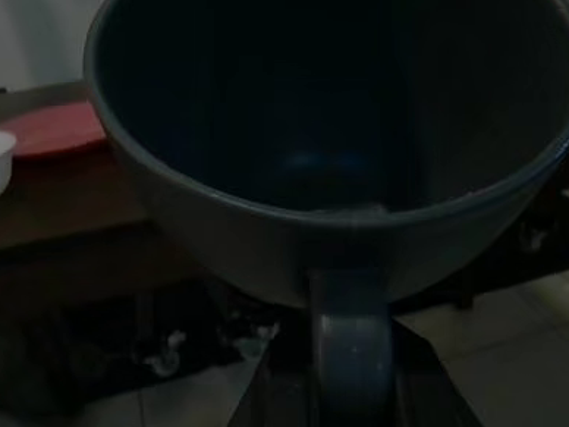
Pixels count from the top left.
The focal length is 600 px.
> how far away is the spot at pixel (399, 388) from the camera in this shot
3.1 inches
> How far does the camera sit from the spot at pixel (129, 222)?
17.5 inches
> Give the depth of the spot at pixel (277, 376) relative to the camera.
3.2 inches
